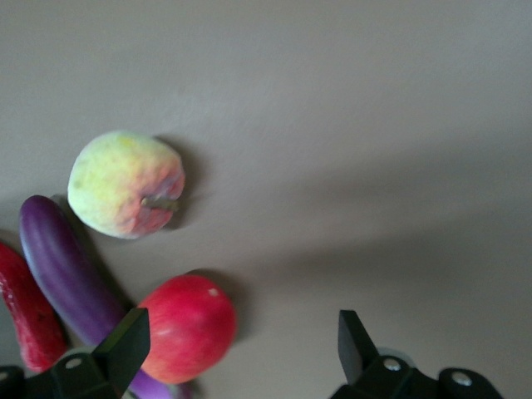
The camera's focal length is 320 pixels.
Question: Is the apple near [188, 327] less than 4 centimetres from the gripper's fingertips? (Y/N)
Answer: N

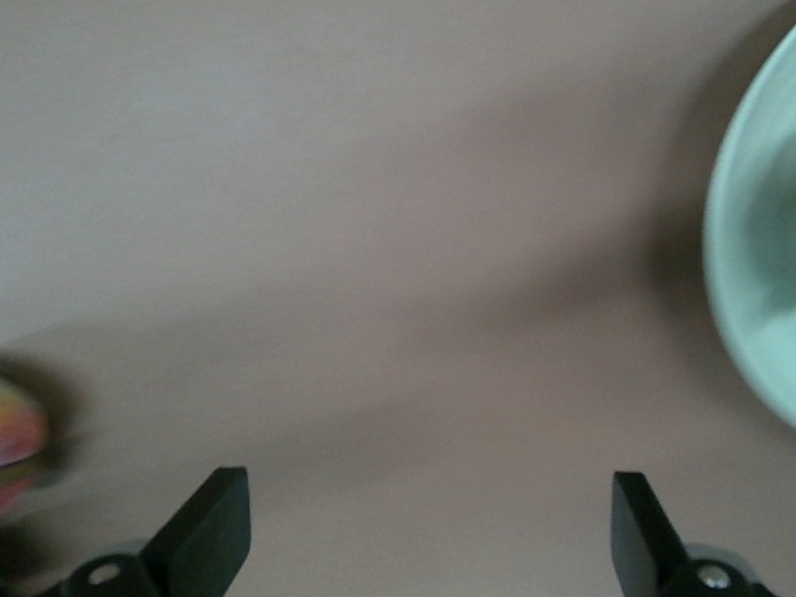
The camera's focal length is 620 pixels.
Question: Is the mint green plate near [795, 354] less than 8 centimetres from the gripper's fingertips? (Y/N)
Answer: N

